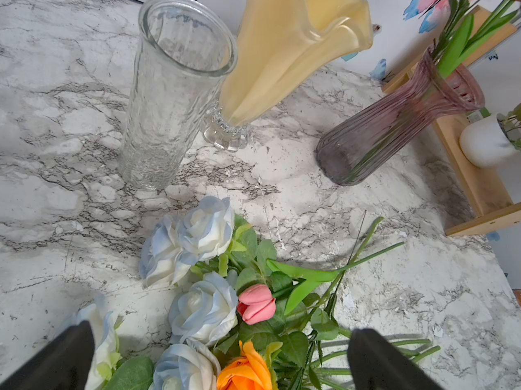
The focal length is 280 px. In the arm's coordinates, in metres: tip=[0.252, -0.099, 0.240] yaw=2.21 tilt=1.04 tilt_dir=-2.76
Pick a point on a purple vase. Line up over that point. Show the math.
Purple vase: pixel (390, 125)
Spot straight below the gripper: (129, 348)
Error right in the image ≈ 0.292 m
Error up in the image ≈ 0.248 m
Image right, in the arm's axes = (cos(yaw), sin(yaw)) = (cos(2.21), sin(2.21)) = (-0.597, 0.803)
Image up, in the arm's axes = (-sin(yaw), cos(yaw)) = (-0.803, -0.597)
Move = error right × image right + error up × image up = 0.292 × (-0.597, 0.803) + 0.248 × (-0.803, -0.597) = (-0.373, 0.086) m
New position = tip + move = (0.252, -0.099) + (-0.373, 0.086) = (-0.121, -0.013) m
Length of the move = √((-0.373)² + 0.086²) = 0.383 m
Lined up before moving (within 0.02 m)? 0.383 ≥ 0.02, so no
